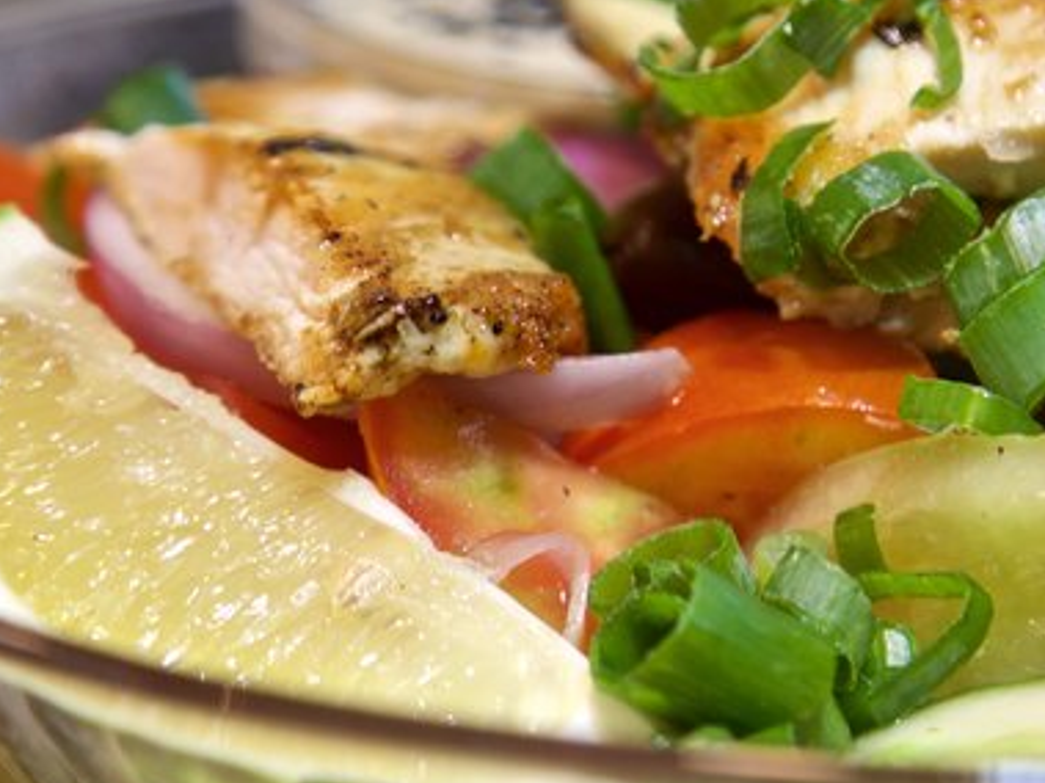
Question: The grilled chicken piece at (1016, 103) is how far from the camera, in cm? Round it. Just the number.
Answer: 30

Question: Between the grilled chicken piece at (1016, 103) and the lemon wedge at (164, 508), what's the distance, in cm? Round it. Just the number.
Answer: 7

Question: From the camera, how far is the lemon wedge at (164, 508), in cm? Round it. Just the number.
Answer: 29

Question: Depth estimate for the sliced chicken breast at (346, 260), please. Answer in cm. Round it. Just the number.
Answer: 29

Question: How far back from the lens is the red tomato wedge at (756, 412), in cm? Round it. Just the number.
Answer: 29

